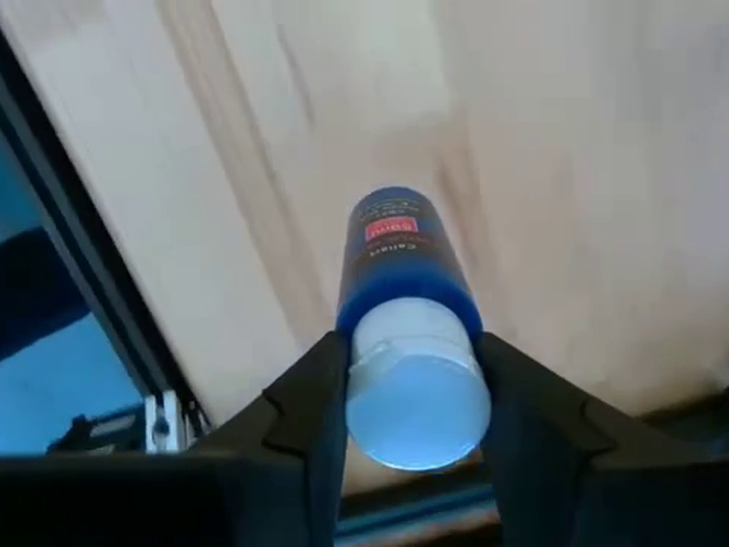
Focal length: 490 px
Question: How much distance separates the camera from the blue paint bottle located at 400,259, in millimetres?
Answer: 112 mm

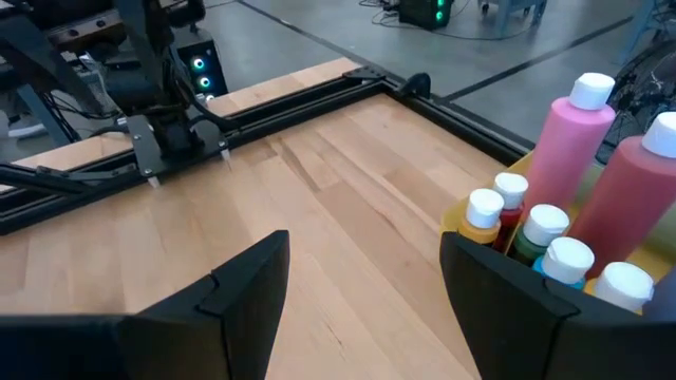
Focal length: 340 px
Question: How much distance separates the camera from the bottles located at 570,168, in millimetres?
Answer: 320 mm

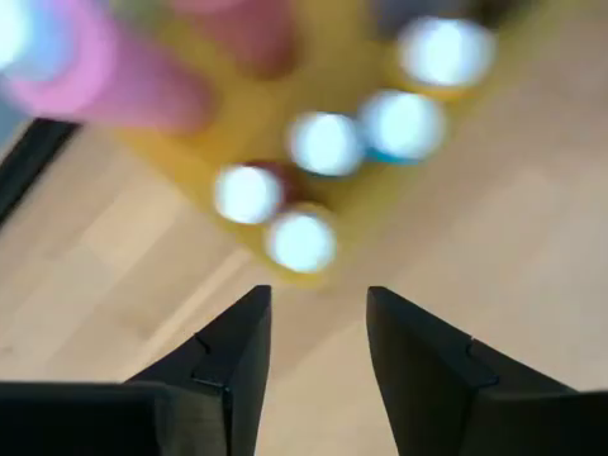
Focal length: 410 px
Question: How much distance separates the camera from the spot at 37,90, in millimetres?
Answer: 149 mm

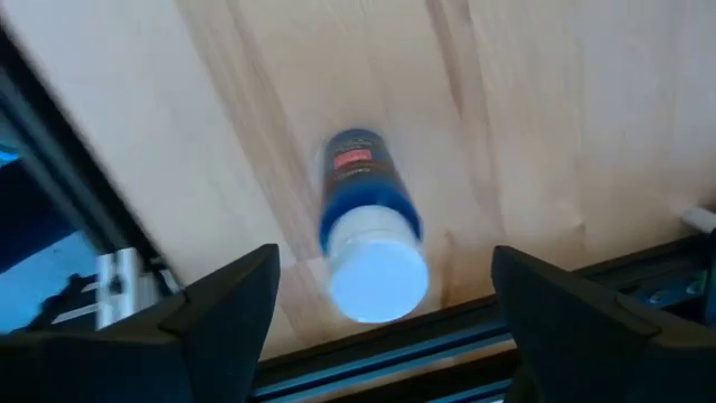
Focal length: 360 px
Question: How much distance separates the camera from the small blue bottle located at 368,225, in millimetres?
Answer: 97 mm

